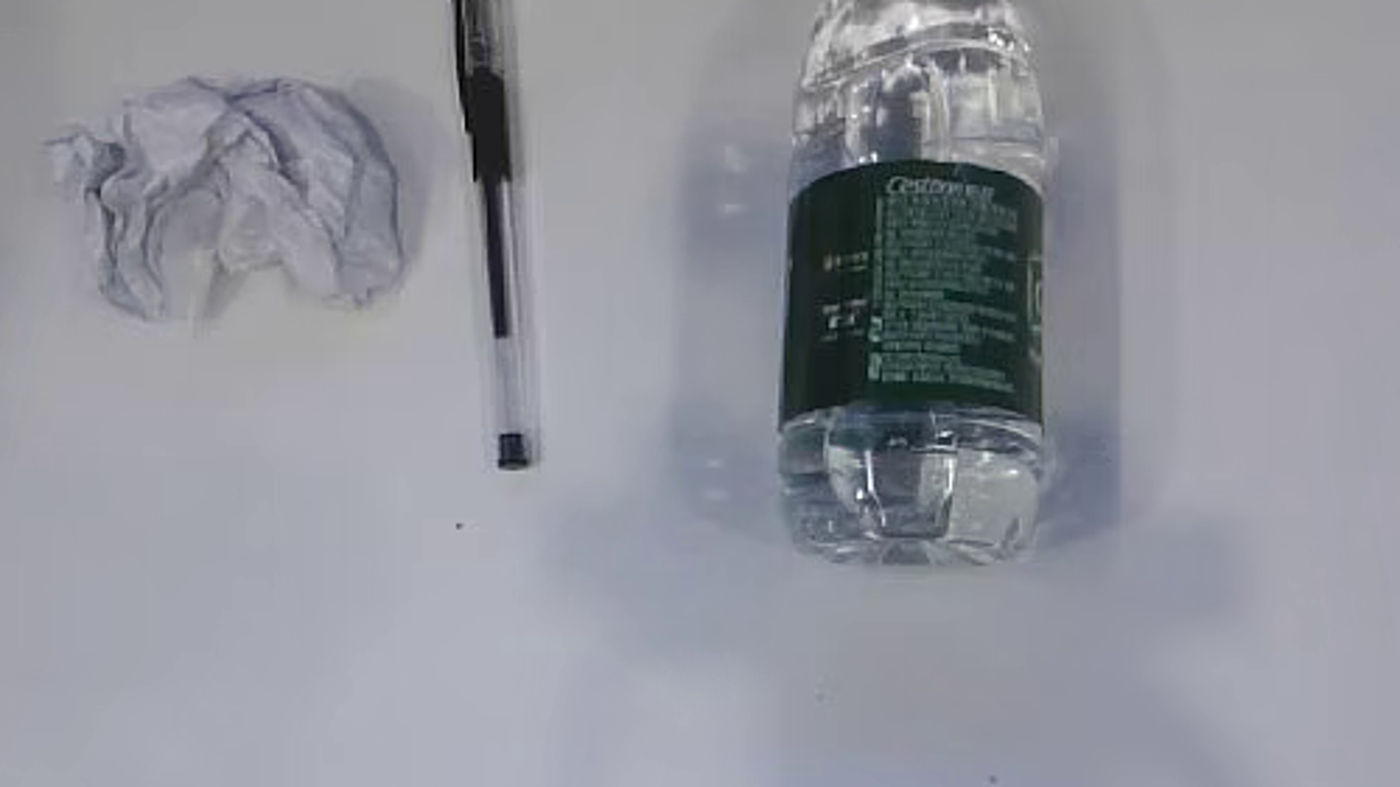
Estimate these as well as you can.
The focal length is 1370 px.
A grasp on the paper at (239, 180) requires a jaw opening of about 5.0 cm.
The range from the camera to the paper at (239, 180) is 36.2 cm.
